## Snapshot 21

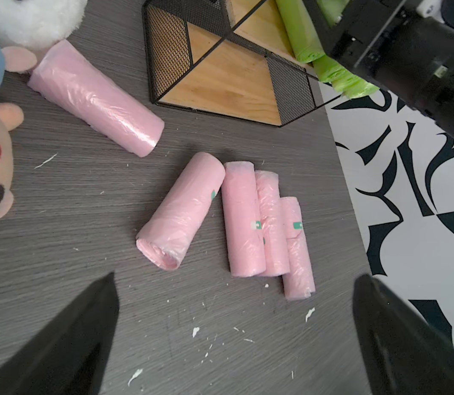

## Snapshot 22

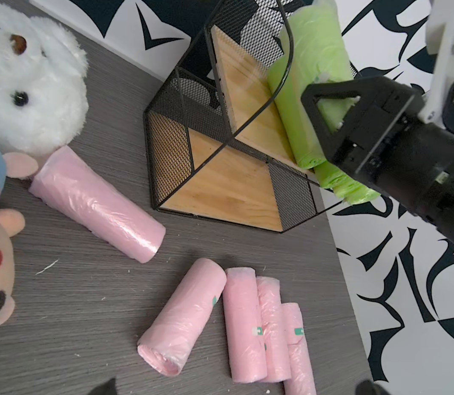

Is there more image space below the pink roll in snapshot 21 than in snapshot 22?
Yes.
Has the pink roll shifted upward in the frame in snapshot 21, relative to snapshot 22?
Yes.
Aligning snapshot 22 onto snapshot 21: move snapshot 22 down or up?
Up.
